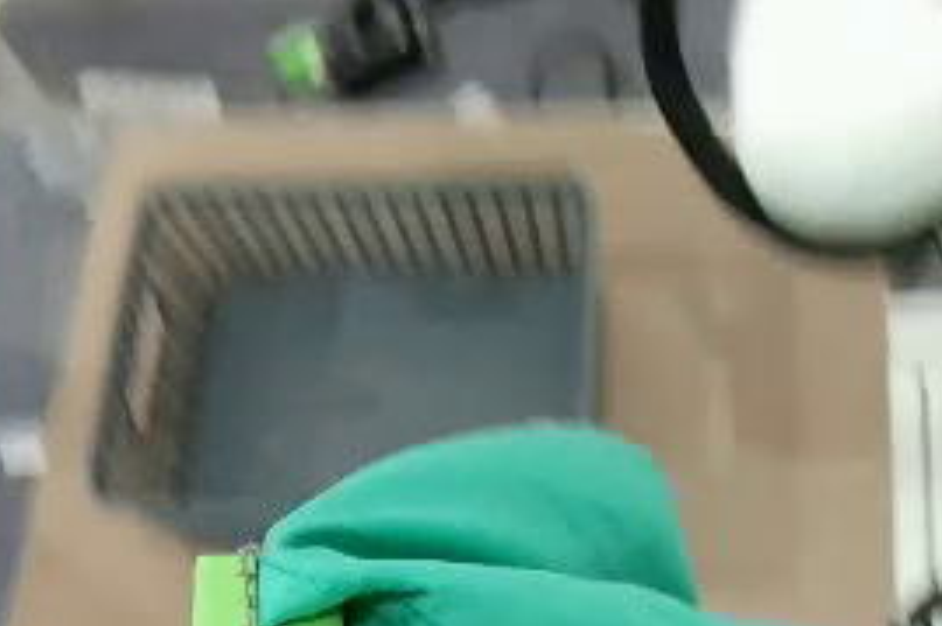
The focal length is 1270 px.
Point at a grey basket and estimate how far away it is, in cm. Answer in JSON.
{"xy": [316, 330], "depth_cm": 90.6}
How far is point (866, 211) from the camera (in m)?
0.460
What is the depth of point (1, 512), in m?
1.934
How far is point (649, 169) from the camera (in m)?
0.889
